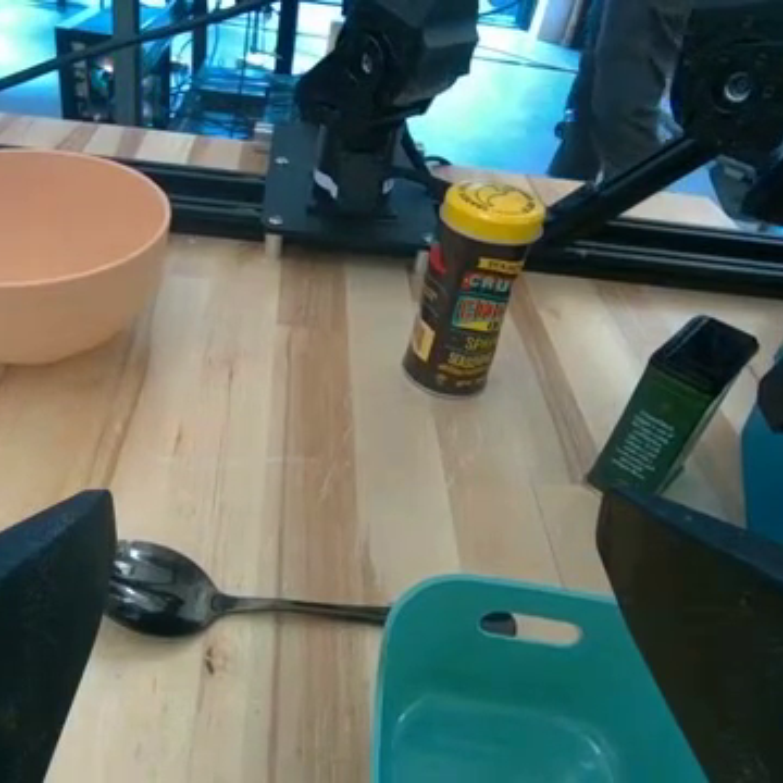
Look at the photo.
Which way, right or left, should the wide peach-coloured bowl located at column 11, row 238 be pushed, as seen from the camera, to bring it to the middle of the picture?
Right.
If something struck the wide peach-coloured bowl located at column 11, row 238 on its left as seen in the photo, would the wide peach-coloured bowl located at column 11, row 238 move toward the edge or the middle of the frame?
The middle.
